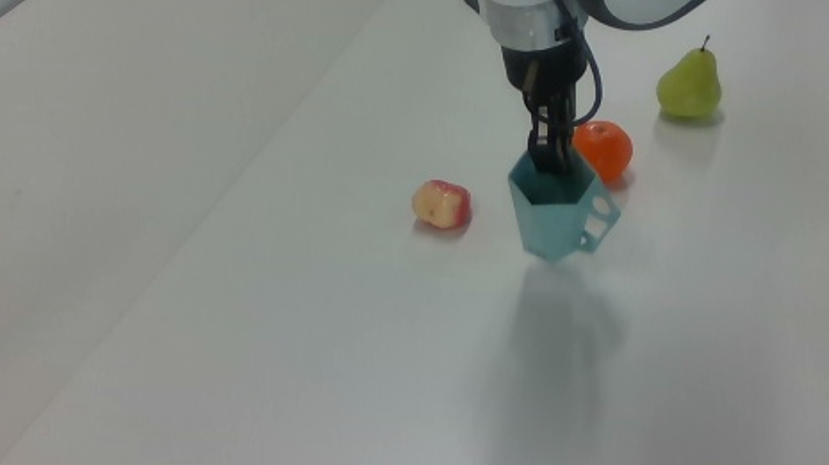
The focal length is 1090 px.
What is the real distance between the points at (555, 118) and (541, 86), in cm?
3.9
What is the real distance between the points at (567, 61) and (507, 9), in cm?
8.1
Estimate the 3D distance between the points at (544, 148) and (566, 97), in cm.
5.3
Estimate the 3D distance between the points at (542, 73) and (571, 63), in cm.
2.7
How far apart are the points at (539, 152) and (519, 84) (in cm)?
6.8
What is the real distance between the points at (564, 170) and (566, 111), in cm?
7.7
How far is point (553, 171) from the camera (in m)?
1.07
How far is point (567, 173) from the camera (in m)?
1.07
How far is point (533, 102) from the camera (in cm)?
98.8
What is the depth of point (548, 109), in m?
0.99
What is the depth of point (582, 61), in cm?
97.1
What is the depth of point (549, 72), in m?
0.96
